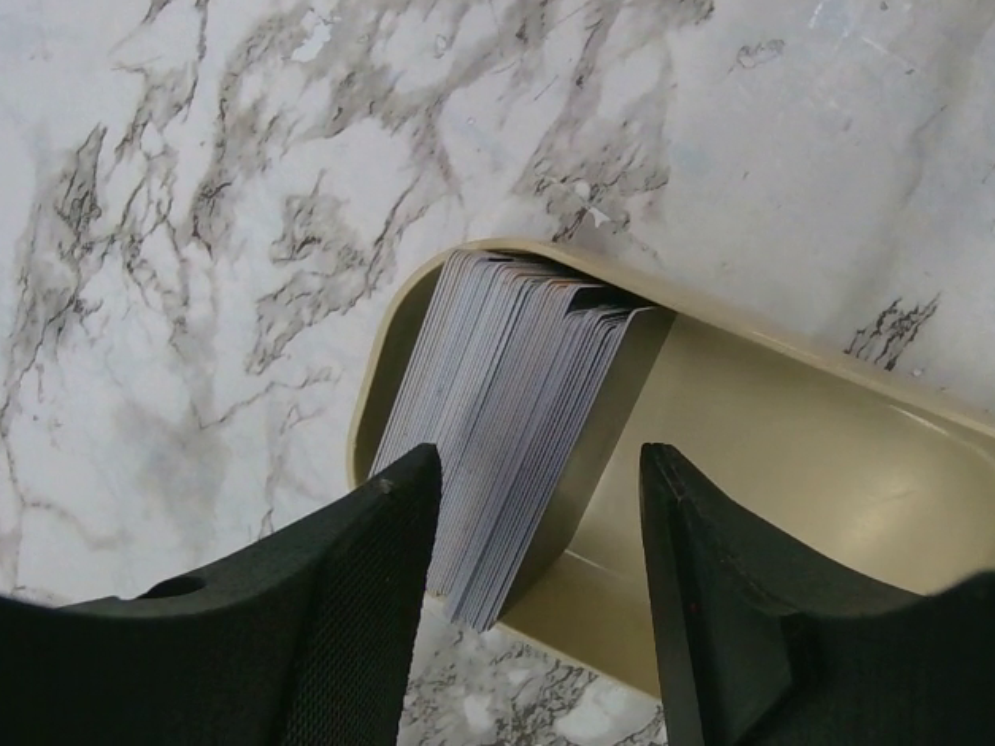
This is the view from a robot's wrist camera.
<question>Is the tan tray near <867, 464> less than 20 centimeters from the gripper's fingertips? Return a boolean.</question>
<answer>True</answer>
